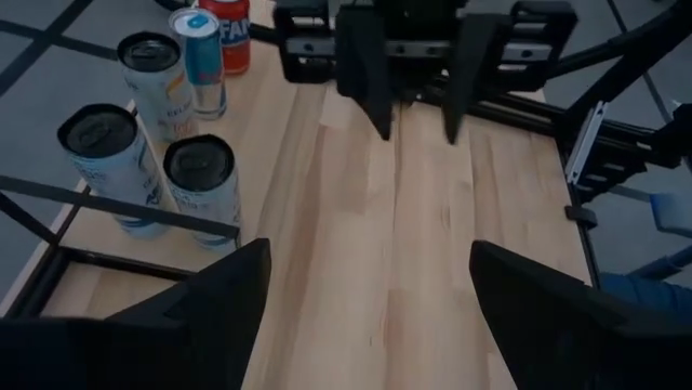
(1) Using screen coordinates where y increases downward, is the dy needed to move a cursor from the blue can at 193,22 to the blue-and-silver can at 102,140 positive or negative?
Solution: positive
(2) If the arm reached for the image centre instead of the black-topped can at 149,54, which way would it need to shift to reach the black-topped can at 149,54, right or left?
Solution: left
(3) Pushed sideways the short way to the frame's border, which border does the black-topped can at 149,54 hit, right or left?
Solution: left
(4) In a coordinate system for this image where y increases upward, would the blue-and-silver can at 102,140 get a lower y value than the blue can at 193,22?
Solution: yes
